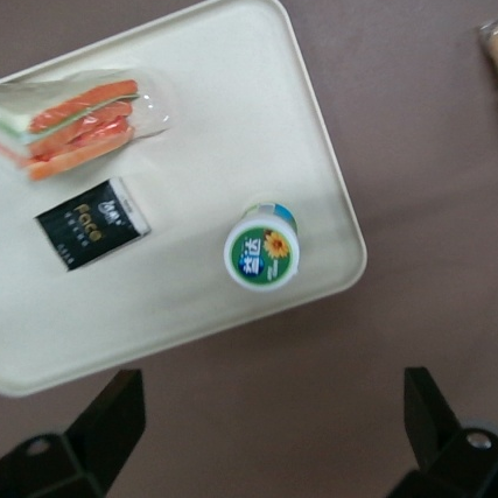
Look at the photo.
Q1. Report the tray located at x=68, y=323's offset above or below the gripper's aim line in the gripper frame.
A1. 0.078 meters down.

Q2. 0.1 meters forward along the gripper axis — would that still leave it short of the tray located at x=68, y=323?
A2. Yes.

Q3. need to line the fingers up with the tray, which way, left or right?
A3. Left.

